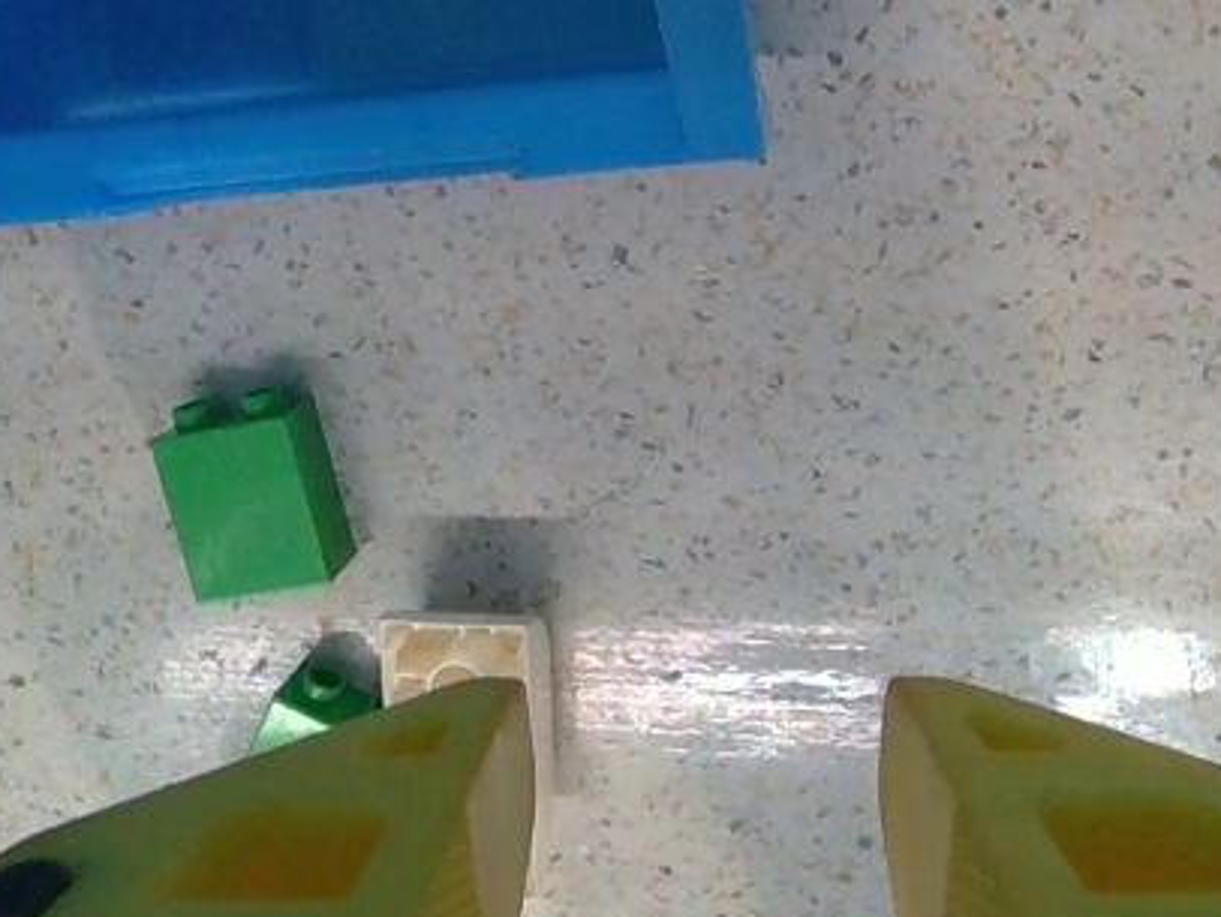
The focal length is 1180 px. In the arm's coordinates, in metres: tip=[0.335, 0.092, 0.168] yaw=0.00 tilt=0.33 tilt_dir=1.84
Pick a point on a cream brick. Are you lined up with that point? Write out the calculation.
Cream brick: at (461, 656)
Where the gripper would land: (766, 358)
Offset right in the picture ~ -0.062 m
Offset up in the picture ~ -0.060 m
Picture right, in the arm's axes = (cos(yaw), sin(yaw)) = (cos(0.00), sin(0.00)) = (1.000, 0.000)
Picture up, in the arm's axes = (-sin(yaw), cos(yaw)) = (0.000, 1.000)
Move = offset right * picture right + offset up * picture up = -0.062 * (1.000, 0.000) + (-0.060) * (0.000, 1.000) = (-0.062, -0.060) m
Target = tip + move = (0.335, 0.092) + (-0.062, -0.060) = (0.273, 0.032) m
Length of the move = sqrt((-0.062)**2 + (-0.060)**2) = 0.086 m
Lined up (within 0.02 m)? 0.086 >= 0.02, so no
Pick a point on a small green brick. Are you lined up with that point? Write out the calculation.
Small green brick: at (254, 494)
Where the gripper would land: (766, 358)
Offset right in the picture ~ -0.107 m
Offset up in the picture ~ -0.028 m
Picture right, in the arm's axes = (cos(yaw), sin(yaw)) = (cos(0.00), sin(0.00)) = (1.000, 0.000)
Picture up, in the arm's axes = (-sin(yaw), cos(yaw)) = (0.000, 1.000)
Move = offset right * picture right + offset up * picture up = -0.107 * (1.000, 0.000) + (-0.028) * (0.000, 1.000) = (-0.107, -0.028) m
Target = tip + move = (0.335, 0.092) + (-0.107, -0.028) = (0.228, 0.064) m
Length of the move = sqrt((-0.107)**2 + (-0.028)**2) = 0.111 m
Lined up (within 0.02 m)? 0.111 >= 0.02, so no
